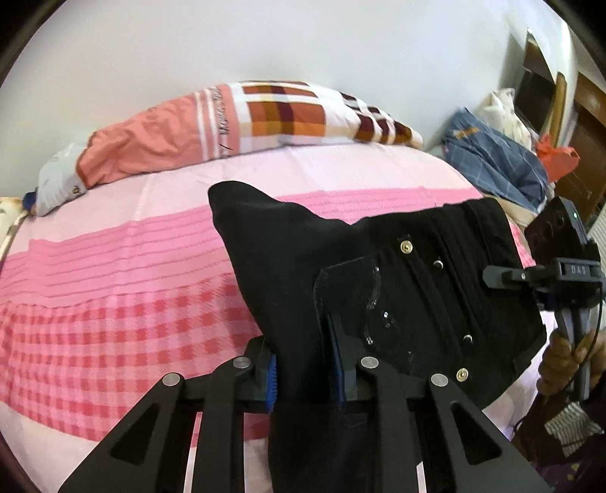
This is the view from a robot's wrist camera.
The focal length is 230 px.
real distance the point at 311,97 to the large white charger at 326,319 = not in the image
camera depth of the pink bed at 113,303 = 19cm
